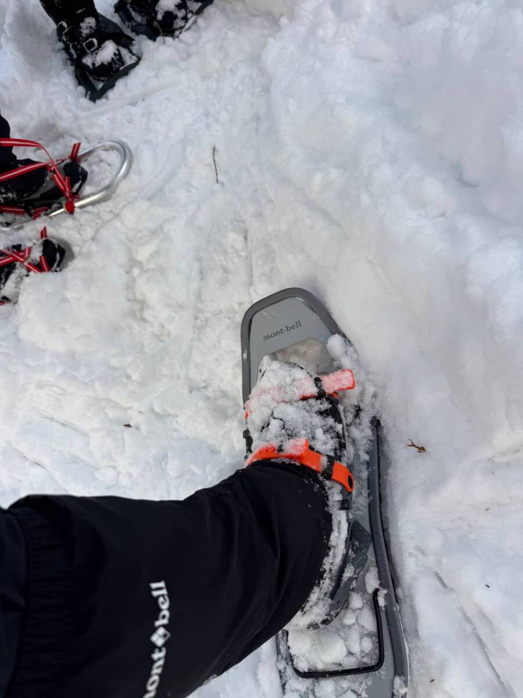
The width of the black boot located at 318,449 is 11.7 centimetres.
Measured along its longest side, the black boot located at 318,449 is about 28.0 centimetres.
